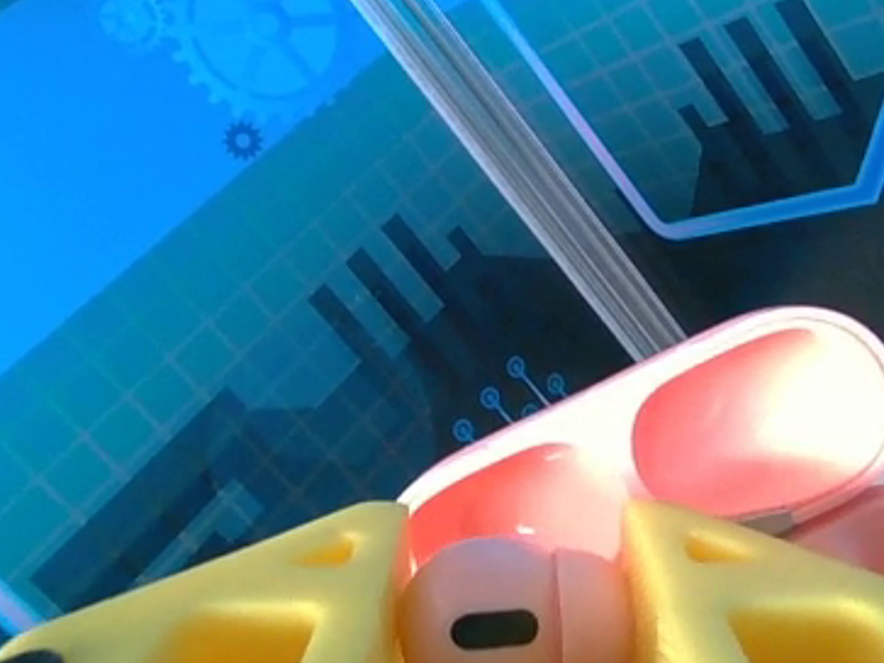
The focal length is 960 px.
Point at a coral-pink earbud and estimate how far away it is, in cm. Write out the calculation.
Pixel: (507, 625)
Edge pixels: (405, 655), (629, 655)
Apparent size = 629 - 405 = 224 px
Physical size ~ 1.9 cm
Depth = focal length * physical size / apparent size = 960 * 1.9 / 224 = 8.1 cm
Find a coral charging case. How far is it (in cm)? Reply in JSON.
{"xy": [768, 418], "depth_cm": 10.3}
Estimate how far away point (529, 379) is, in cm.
84.0
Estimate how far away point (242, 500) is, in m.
0.694
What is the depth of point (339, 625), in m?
0.068
